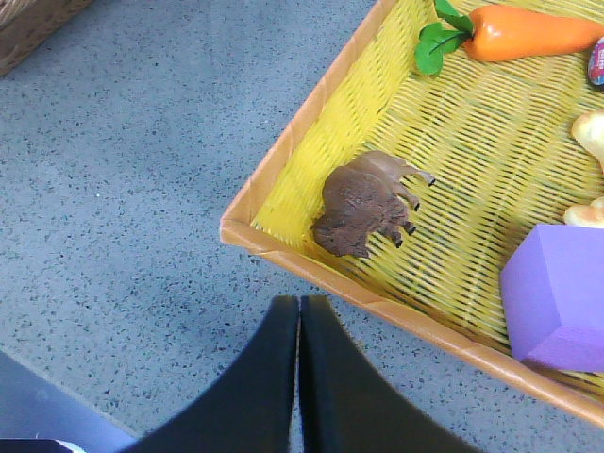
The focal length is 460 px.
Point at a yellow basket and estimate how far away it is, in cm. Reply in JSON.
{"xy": [283, 247], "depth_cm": 22.0}
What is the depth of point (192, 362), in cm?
27.1
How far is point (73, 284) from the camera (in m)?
0.288
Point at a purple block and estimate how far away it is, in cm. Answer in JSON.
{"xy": [557, 297], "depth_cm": 22.8}
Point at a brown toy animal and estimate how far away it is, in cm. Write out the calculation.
Position in the image: (366, 203)
Edges: (323, 189), (413, 225)
Size in the image = sqrt((413 - 323)**2 + (225 - 189)**2) = 97 px
Real size ~ 5.9 cm
Depth = focal length * real size / size in the image = 460 * 5.9 / 97 = 28.0 cm
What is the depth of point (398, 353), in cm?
27.9
